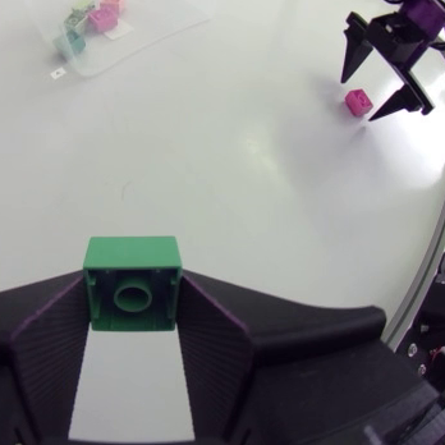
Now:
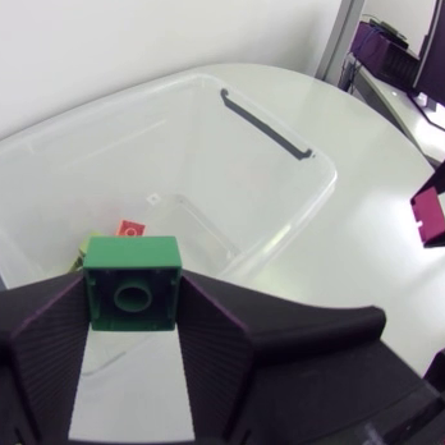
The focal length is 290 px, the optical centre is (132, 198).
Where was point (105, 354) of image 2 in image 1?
[89, 71]
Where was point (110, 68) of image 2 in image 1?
out of view
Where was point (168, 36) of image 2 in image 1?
out of view
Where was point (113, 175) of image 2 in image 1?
out of view
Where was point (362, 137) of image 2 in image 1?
out of view
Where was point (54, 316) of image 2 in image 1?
on the gripper
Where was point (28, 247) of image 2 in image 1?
[31, 0]
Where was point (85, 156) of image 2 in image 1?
out of view
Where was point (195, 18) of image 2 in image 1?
out of view
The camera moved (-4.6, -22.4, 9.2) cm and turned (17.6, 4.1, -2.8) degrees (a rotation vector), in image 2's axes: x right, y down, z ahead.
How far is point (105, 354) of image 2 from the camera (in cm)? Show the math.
In image 1: (89, 71)
Lens distortion: too large to triangulate
Depth by eye ≈ 28.0 cm
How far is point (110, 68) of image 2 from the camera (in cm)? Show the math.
In image 1: out of view, so can't triangulate
Depth by eye ≈ 55.0 cm
